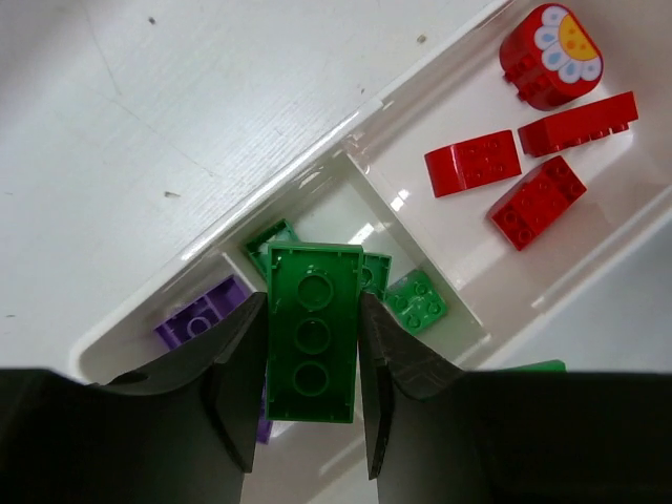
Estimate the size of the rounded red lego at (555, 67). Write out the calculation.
Actual size ≈ 5.9 cm
Opposite edges: (522, 22), (576, 97)
Size in the image = √((576 − 522)² + (97 − 22)²) = 92 px
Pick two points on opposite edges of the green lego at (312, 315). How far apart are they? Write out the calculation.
Actual size ≈ 6.3 cm
Opposite edges: (308, 421), (316, 243)
Size in the image = √((316 − 308)² + (421 − 243)²) = 178 px
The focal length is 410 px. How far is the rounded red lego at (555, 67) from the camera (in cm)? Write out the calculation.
Distance = focal length × actual size / size in the image = 410 × 5.9 / 92 = 26.3 cm
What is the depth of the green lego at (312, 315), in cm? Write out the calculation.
Distance = focal length × actual size / size in the image = 410 × 6.3 / 178 = 14.5 cm
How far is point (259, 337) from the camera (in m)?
0.13
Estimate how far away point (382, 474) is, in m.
0.08
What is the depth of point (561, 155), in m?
0.29
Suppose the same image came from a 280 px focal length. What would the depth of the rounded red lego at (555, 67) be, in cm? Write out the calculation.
Distance = focal length × actual size / size in the image = 280 × 5.9 / 92 = 18.0 cm
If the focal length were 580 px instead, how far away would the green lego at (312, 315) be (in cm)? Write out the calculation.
Distance = focal length × actual size / size in the image = 580 × 6.3 / 178 = 20.5 cm
